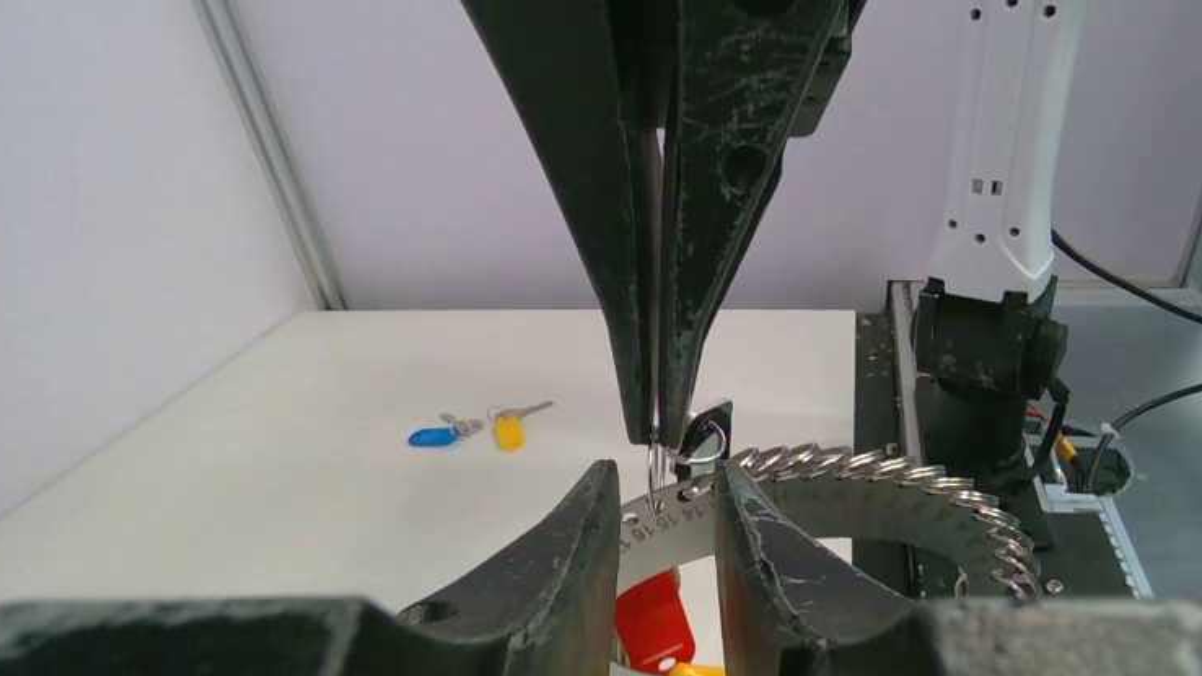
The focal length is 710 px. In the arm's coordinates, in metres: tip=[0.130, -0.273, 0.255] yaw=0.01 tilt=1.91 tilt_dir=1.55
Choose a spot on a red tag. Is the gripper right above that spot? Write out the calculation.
Red tag: pixel (655, 616)
Where the gripper would land: (664, 477)
Gap right in the image: about -0.011 m
Gap up in the image: about 0.023 m, ignoring height (the point only appears below the landing spot because of the viewpoint)
Image right, in the arm's axes = (cos(yaw), sin(yaw)) = (cos(0.01), sin(0.01)) = (1.000, 0.010)
Image up, in the arm's axes = (-sin(yaw), cos(yaw)) = (-0.010, 1.000)
Move = gap right * image right + gap up * image up = -0.011 * (1.000, 0.010) + 0.023 * (-0.010, 1.000) = (-0.011, 0.023) m
New position = tip + move = (0.130, -0.273) + (-0.011, 0.023) = (0.119, -0.250) m
Length of the move = sqrt((-0.011)^2 + 0.023^2) = 0.025 m
Lined up (within 0.02 m)? 0.025 >= 0.02, so no
